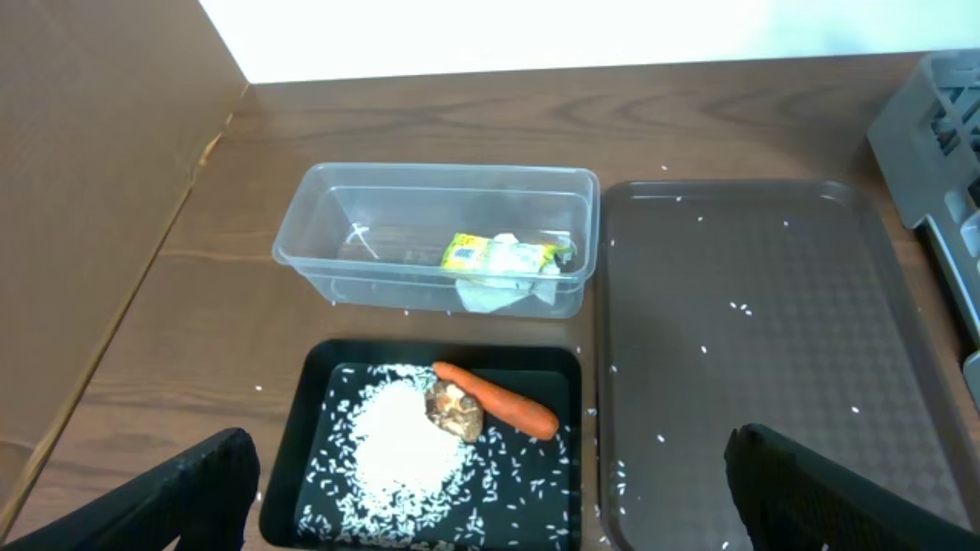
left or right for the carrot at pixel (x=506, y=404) The answer is right.
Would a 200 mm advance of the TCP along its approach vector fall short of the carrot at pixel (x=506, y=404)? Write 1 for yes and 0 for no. 1
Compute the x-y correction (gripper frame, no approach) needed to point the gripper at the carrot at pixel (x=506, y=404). Go 11 mm to the right and 235 mm down.
